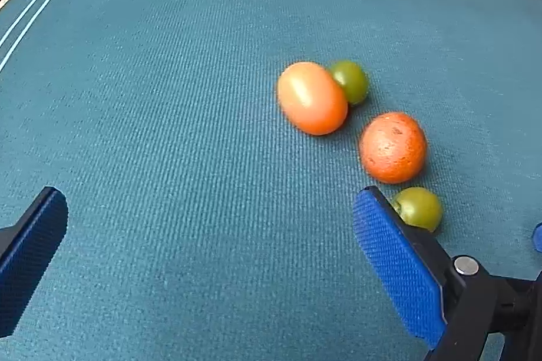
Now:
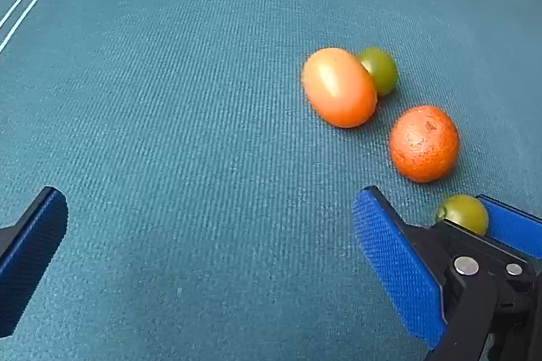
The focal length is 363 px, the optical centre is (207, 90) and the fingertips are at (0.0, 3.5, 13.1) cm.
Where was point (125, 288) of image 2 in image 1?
[116, 282]
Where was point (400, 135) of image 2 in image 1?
[369, 141]
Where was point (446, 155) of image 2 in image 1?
[413, 158]
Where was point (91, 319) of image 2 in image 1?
[86, 310]
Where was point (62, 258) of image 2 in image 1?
[60, 257]
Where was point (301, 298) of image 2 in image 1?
[277, 290]
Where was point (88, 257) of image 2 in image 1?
[83, 254]
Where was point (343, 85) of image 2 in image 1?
[314, 96]
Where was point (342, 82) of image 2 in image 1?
[314, 93]
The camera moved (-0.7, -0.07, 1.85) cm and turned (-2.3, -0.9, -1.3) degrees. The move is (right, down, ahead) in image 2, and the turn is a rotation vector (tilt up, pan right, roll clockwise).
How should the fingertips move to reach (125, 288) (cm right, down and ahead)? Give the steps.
In image 1: (116, 282)
Lens distortion: noticeable, but triangulation still works here
Without the rotation = (116, 282) rotated by (2.3, 0.9, 1.3) degrees = (120, 261)
Shift in y = 261 - 288 = -27 px
Pixels from centre = 261 - 90 = 171 px
Depth = (focal length * move down - pixels from centre * move ahead) / shift = (363 * (-0.07) - 171 * 1.85) / (-27) = (-25.41 - 316.35) / (-27) = -341.76 / (-27) = 12.7 cm
Right of the camera ≈ -3.3 cm
Down from the camera ≈ 8.0 cm
From the fingertips = (right, down, depth) - fingertips = (-3.3, 8.0, 12.7) - (0.0, 3.5, 13.1) = (-3.3, 4.5, -0.4) cm
If I closed now, would that point be between the fingertips? no
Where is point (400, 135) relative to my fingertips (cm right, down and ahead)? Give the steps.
In image 1: (369, 141)
Lens distortion: too large to triangulate
Depth ≈ 15.8 cm
Right of the camera ≈ 9.4 cm
Down from the camera ≈ 2.2 cm
From the fingertips = (right, down, depth) - fingertips = (9.4, 2.2, 15.8) - (0.0, 3.5, 13.1) = (9.4, -1.3, 2.7) cm
If I closed now, would that point be between the fingertips? no
